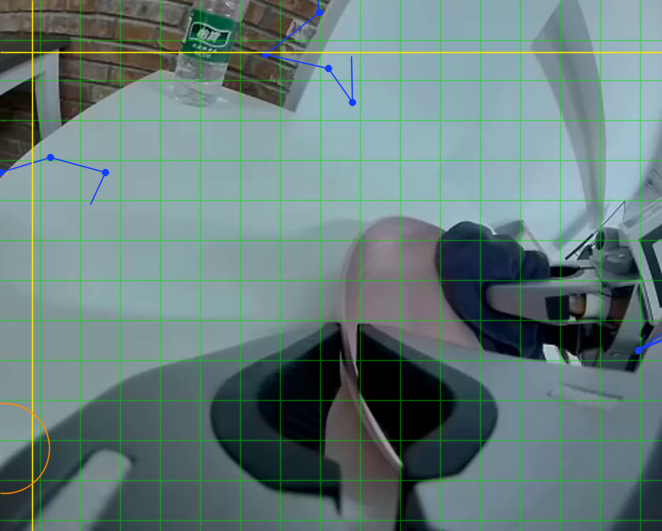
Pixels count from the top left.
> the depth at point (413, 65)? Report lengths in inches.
~11.6 inches
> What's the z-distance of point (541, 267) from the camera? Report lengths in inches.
~6.2 inches
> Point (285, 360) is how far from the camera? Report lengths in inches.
~3.1 inches
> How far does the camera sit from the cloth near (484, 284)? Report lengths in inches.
~7.1 inches
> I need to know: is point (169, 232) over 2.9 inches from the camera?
Yes
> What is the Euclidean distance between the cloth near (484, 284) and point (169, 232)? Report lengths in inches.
~10.2 inches
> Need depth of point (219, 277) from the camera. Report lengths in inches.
~5.4 inches
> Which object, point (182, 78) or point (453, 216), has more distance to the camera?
Point (453, 216)
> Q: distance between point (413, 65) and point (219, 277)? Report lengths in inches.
~18.8 inches
